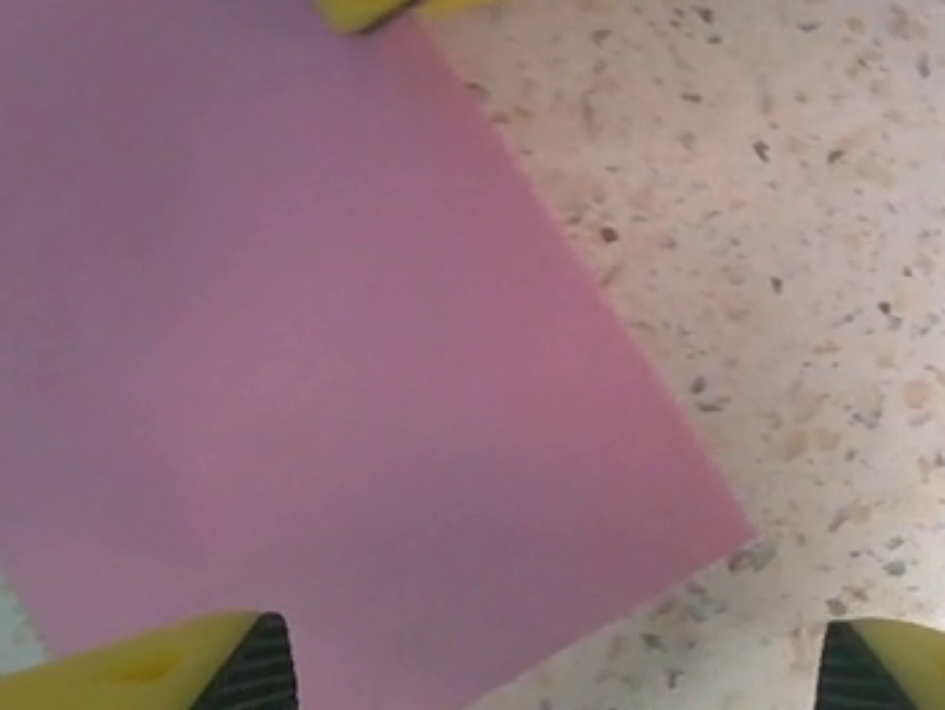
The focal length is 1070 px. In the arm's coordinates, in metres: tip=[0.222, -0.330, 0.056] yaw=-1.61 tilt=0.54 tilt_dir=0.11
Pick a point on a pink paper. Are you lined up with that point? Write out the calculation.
Pink paper: pixel (215, 297)
Going straight down, the gripper lands at: (586, 566)
Offset right in the picture ≈ -0.049 m
Offset up in the picture ≈ 0.034 m
Picture right, in the arm's axes = (cos(yaw), sin(yaw)) = (cos(-1.61), sin(-1.61)) = (-0.039, -0.999)
Picture up, in the arm's axes = (-sin(yaw), cos(yaw)) = (0.999, -0.039)
Move = offset right × picture right + offset up × picture up = -0.049 × (-0.039, -0.999) + 0.034 × (0.999, -0.039) = (0.036, 0.048) m
New position = tip + move = (0.222, -0.330) + (0.036, 0.048) = (0.258, -0.282) m
Distance to move = √(0.036² + 0.048²) = 0.060 m
Lined up (within 0.02 m)? 0.060 ≥ 0.02, so no
